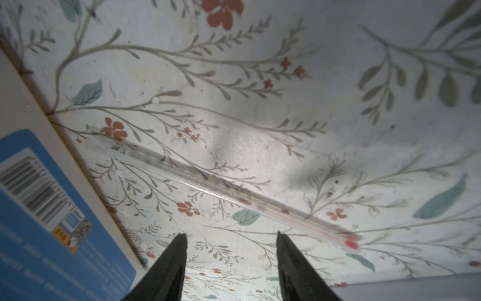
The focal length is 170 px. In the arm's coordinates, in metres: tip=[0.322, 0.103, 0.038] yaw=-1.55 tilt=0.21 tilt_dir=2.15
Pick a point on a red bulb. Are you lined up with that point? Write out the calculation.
Red bulb: pixel (352, 244)
Spot straight below the gripper: (237, 197)
Error right in the picture ≈ 0.087 m
Error up in the picture ≈ -0.033 m
Picture right, in the arm's axes = (cos(yaw), sin(yaw)) = (cos(-1.55), sin(-1.55)) = (0.021, -1.000)
Picture up, in the arm's axes = (-sin(yaw), cos(yaw)) = (1.000, 0.021)
Move = error right · picture right + error up · picture up = 0.087 · (0.021, -1.000) + (-0.033) · (1.000, 0.021) = (-0.031, -0.088) m
Goal = tip + move = (0.322, 0.103) + (-0.031, -0.088) = (0.291, 0.015) m
Length of the move = √((-0.031)² + (-0.088)²) = 0.093 m
Lined up (within 0.02 m)? 0.093 ≥ 0.02, so no
